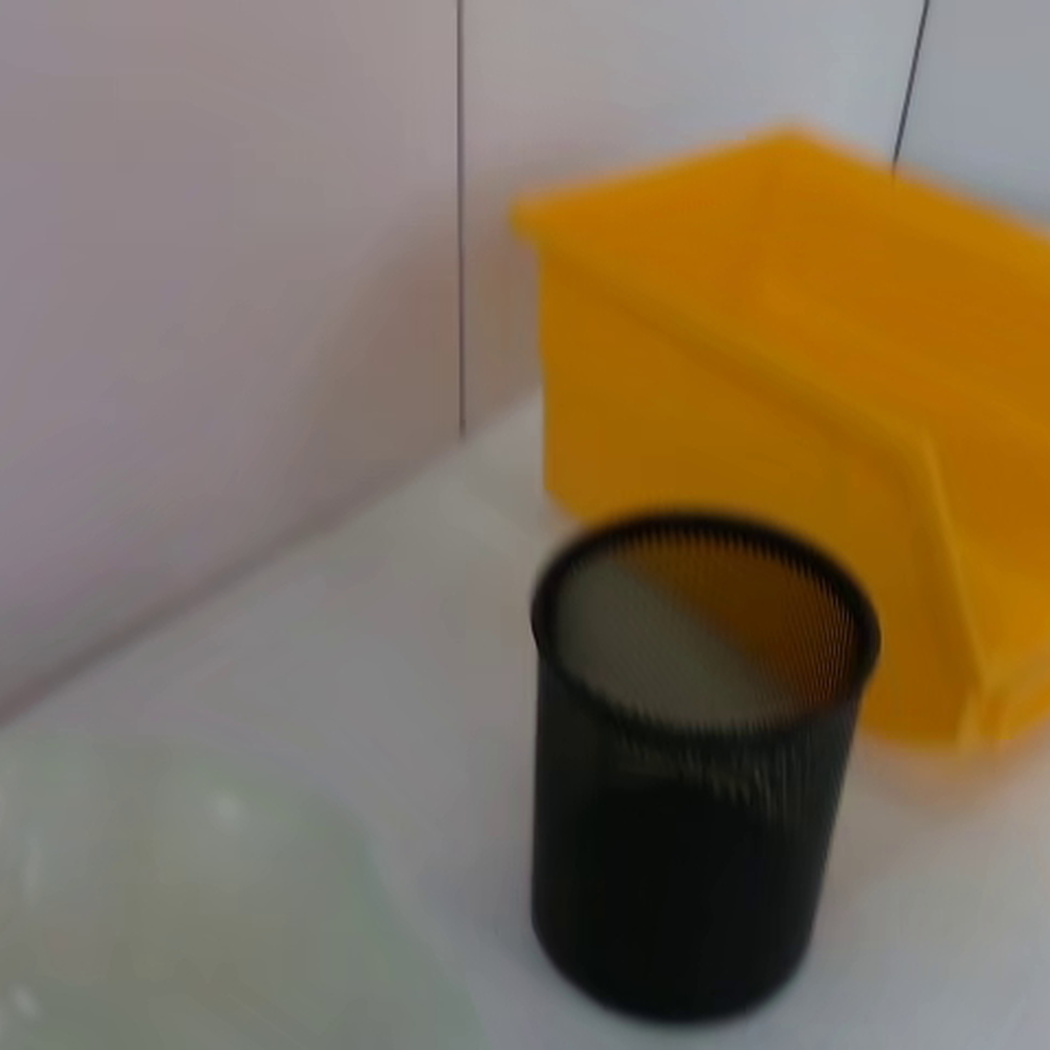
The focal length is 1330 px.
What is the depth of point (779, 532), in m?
0.336
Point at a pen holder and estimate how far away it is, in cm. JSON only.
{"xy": [698, 766], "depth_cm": 29.4}
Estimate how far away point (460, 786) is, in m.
0.399
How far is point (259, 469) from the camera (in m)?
0.466
